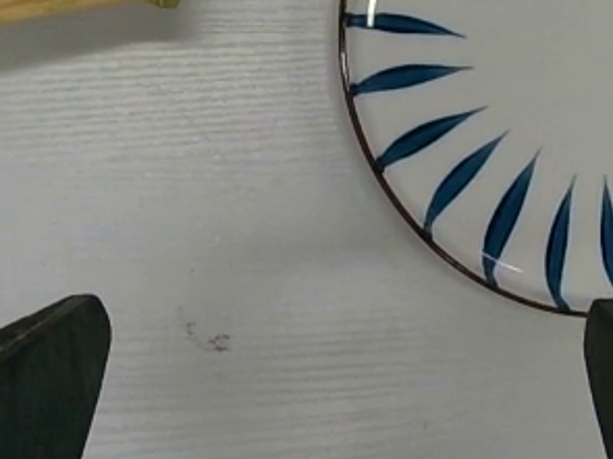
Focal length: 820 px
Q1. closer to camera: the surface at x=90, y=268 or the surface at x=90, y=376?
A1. The surface at x=90, y=376 is in front.

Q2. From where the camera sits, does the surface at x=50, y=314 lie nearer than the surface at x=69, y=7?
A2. Yes.

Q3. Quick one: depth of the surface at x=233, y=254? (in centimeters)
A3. It's about 29.2 cm away.

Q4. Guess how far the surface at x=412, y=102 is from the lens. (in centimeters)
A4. The surface at x=412, y=102 sits about 29.1 cm away.

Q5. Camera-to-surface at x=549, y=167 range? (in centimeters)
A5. About 29.8 cm.

